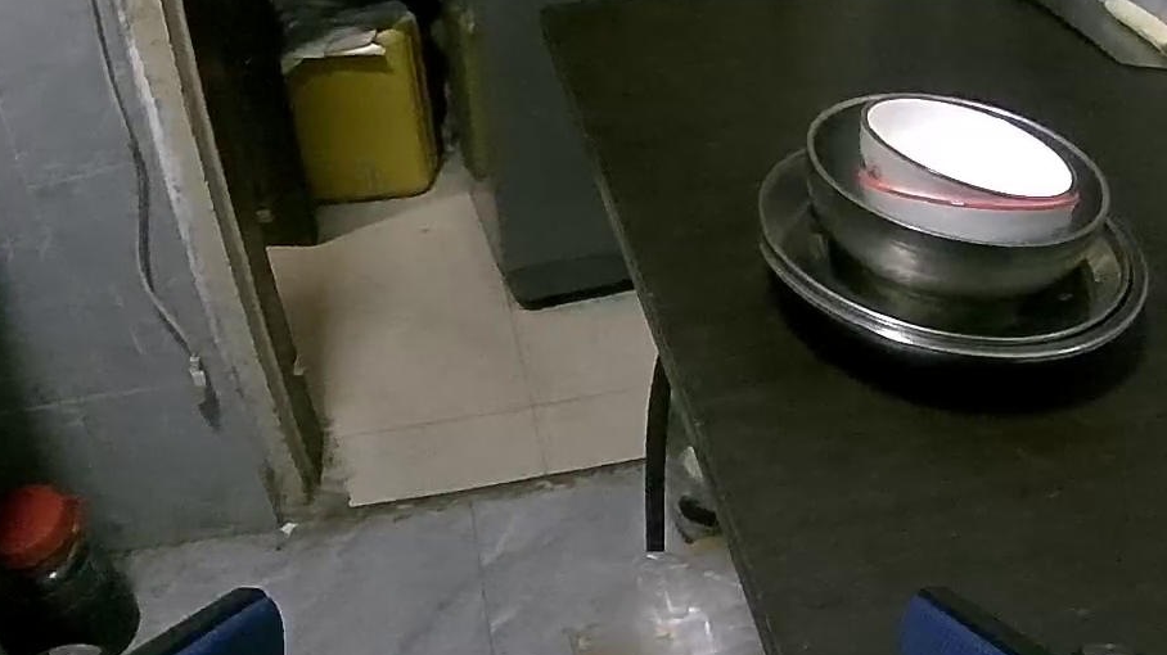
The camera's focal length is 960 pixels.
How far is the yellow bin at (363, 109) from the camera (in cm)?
187.7
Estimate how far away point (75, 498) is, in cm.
105.2
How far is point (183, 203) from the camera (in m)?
0.961
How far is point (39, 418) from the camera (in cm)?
107.2
